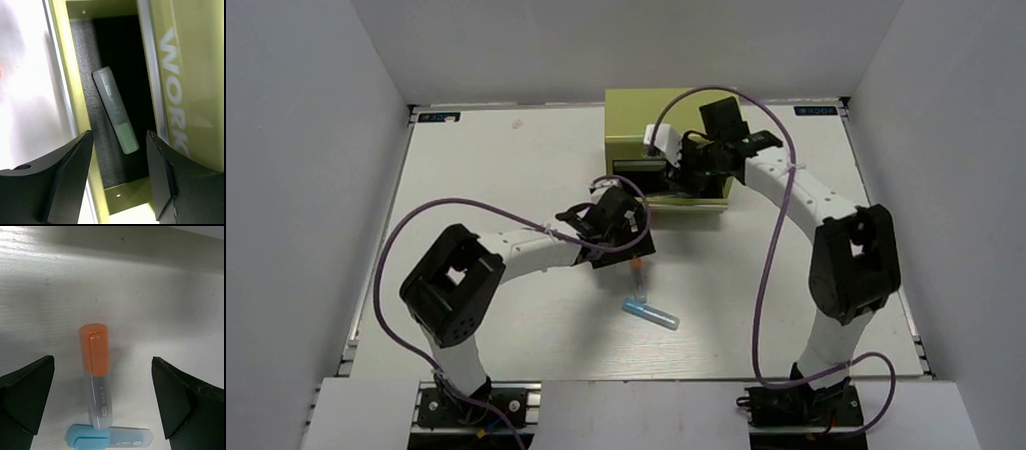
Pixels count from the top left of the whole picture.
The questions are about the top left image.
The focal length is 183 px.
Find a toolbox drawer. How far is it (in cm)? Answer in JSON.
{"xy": [131, 46], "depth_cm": 23.5}
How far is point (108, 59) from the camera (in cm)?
23.1
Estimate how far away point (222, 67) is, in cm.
7.6
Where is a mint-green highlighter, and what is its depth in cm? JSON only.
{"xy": [115, 109], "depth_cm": 23.0}
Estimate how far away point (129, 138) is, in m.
0.241
